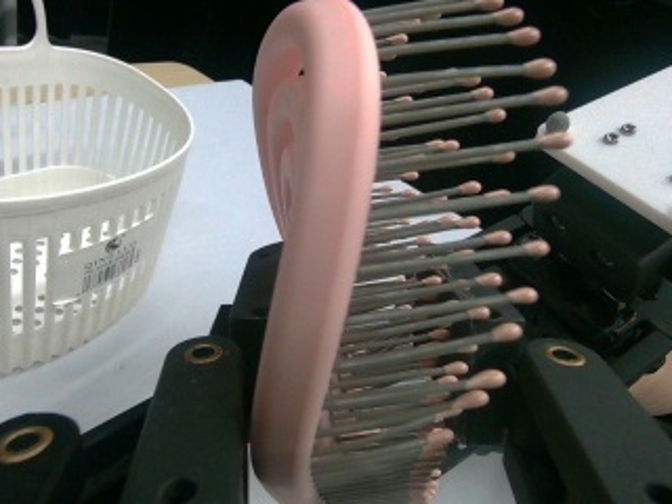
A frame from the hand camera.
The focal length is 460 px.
1. farther from camera: point 137,244 than point 559,34?
Options: Yes | No
No
2. camera distance: point 43,345 less than point 143,108?
Options: Yes | No
Yes
3. the camera and point 45,114 less than 20 cm apart?
Options: Yes | No
No
4. depth of point 641,349
Options: 15 cm | 8 cm
15 cm
5. Distance of point 137,244 relative to point 43,345?
Options: 6 cm | 13 cm
6 cm
6. So how far away from us is point 28,152 in this picture?
Options: 52 cm | 25 cm
25 cm
7. need distance point 143,108 to point 559,34
Options: 185 cm | 113 cm
113 cm
